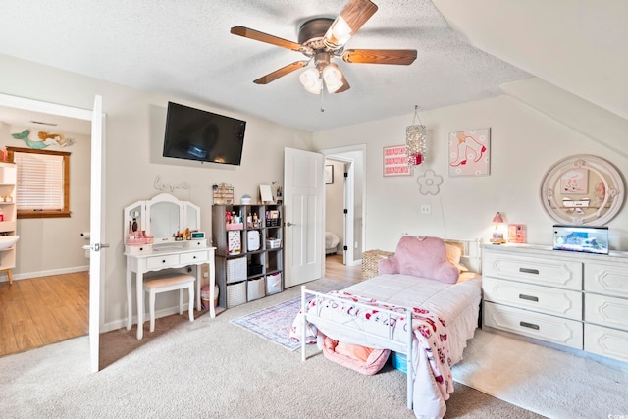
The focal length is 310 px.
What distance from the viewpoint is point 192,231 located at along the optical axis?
11.5ft

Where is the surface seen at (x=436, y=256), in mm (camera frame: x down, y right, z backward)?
(475, 1232, -3121)

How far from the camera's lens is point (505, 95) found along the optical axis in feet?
10.5

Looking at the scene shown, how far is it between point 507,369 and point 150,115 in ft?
12.9

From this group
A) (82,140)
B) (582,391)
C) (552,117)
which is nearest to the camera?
(582,391)

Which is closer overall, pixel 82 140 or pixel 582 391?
pixel 582 391

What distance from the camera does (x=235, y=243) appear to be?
3.73 metres

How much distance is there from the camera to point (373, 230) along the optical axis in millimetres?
4340

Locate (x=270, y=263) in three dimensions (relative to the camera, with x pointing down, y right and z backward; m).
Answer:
(0.76, -0.62, -4.38)

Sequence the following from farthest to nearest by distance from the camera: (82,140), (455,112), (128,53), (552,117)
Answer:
(82,140) → (455,112) → (552,117) → (128,53)

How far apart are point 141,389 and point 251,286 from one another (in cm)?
185

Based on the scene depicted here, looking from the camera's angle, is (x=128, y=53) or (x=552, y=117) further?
(x=552, y=117)

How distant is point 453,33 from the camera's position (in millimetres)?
2055

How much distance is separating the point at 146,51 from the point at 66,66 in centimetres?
88

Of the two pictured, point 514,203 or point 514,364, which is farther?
point 514,203

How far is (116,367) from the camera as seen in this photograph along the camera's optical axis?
2.30 meters

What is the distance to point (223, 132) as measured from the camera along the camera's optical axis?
3.60 m

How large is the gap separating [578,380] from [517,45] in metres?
2.25

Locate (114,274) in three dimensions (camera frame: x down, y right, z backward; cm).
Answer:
(63, -195, -303)

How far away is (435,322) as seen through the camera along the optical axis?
6.71 feet

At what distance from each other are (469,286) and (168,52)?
322 centimetres

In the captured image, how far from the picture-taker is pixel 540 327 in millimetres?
2670

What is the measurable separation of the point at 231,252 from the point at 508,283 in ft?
9.50
